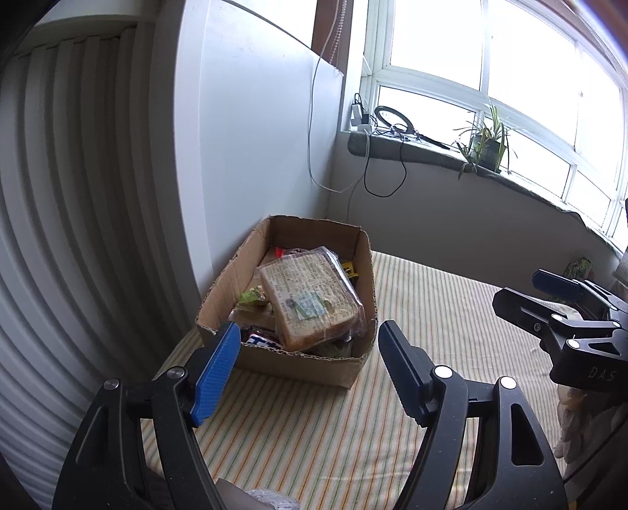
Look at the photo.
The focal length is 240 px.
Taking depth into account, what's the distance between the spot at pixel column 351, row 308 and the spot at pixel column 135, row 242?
29.7 cm
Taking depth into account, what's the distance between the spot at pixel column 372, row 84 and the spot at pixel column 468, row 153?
91.5 cm
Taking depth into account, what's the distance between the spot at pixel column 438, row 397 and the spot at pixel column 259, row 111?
36.2 cm
